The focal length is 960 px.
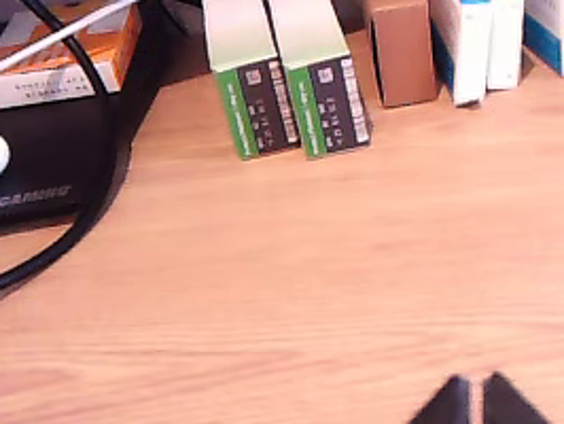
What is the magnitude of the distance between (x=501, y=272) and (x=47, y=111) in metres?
0.28

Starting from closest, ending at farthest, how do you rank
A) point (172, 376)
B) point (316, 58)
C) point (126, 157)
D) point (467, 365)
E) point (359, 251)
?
point (467, 365), point (172, 376), point (359, 251), point (316, 58), point (126, 157)

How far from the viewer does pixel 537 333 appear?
1.057 feet

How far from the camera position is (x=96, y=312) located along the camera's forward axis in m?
0.40

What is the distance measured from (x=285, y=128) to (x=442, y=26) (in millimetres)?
104

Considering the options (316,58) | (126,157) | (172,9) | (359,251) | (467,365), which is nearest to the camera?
(467,365)

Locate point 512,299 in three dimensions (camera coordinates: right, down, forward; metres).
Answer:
(0.083, 0.032, 0.341)

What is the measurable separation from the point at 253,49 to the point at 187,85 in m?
0.12

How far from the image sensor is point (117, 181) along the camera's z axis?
490mm

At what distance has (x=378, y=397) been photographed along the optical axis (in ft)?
1.04

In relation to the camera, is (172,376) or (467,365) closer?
(467,365)

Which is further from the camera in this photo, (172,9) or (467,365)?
(172,9)

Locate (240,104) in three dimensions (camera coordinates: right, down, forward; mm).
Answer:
(-19, -51, 463)

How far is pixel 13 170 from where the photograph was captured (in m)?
0.49

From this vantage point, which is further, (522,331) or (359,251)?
(359,251)

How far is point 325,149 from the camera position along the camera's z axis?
1.526 feet

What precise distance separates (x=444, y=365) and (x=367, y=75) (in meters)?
0.25

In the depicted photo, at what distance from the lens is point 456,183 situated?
0.42m

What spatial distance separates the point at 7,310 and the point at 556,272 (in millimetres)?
220

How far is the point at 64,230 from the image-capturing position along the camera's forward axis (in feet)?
1.50

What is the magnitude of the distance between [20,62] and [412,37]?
21.2 centimetres

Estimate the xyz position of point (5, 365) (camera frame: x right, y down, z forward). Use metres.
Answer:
(-0.100, 0.057, 0.381)

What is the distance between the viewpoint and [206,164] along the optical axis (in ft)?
1.59
